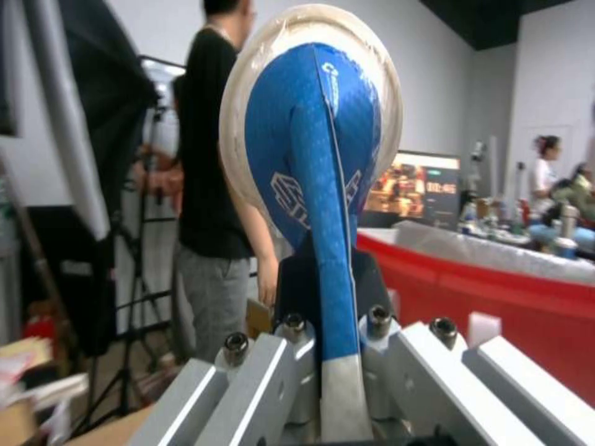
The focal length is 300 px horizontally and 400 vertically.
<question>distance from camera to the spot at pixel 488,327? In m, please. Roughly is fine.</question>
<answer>About 0.27 m from the camera.</answer>
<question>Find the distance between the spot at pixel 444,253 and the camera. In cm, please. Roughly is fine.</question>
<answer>About 46 cm.</answer>
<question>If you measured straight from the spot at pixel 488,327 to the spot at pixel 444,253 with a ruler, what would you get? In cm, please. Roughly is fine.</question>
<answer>Around 20 cm.</answer>
